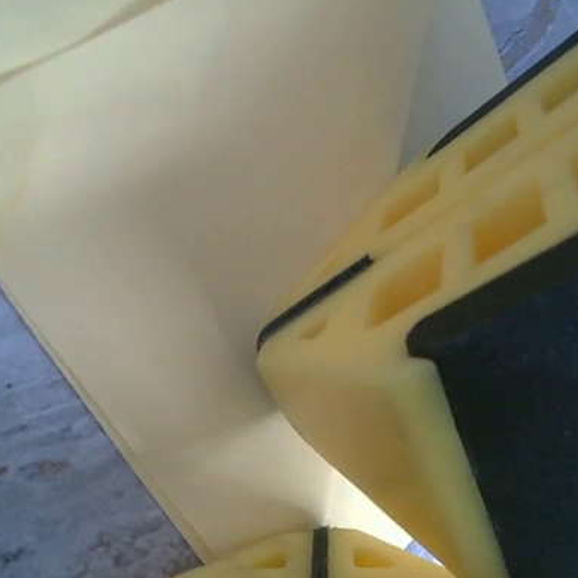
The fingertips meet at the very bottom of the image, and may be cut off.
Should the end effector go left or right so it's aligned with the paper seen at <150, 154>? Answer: Pretty sure it's left.
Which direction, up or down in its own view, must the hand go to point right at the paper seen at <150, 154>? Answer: Up from the camera's view.
